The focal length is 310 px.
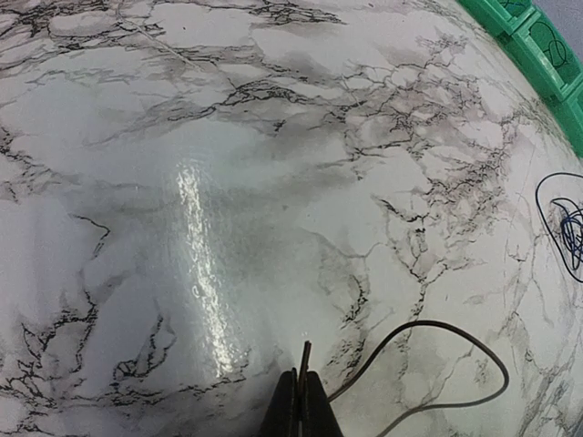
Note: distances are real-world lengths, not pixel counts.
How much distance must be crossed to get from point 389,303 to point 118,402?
0.11 metres

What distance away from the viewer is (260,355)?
0.331ft

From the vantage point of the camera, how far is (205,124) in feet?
0.39

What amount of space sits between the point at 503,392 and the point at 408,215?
0.422 ft

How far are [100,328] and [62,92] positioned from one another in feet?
0.33

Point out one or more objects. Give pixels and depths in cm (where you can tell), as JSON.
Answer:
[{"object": "marble table", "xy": [228, 137], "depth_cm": 12.1}, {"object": "thin black cable", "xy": [455, 329]}]

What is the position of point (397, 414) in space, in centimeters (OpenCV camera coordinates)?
(4.4, 8.3, 11.2)

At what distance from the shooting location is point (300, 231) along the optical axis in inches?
4.75

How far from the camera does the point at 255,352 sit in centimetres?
10.1

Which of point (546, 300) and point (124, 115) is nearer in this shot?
point (124, 115)

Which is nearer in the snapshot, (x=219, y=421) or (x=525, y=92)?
(x=219, y=421)

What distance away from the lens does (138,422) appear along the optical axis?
0.257 ft

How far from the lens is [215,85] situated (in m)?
0.13

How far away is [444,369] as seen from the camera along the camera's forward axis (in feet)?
0.42

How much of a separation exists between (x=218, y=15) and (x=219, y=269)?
13.8 centimetres

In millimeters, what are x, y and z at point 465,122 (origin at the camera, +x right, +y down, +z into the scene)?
(126, -76, 197)

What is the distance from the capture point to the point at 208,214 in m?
0.11

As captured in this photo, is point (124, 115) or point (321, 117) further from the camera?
point (321, 117)
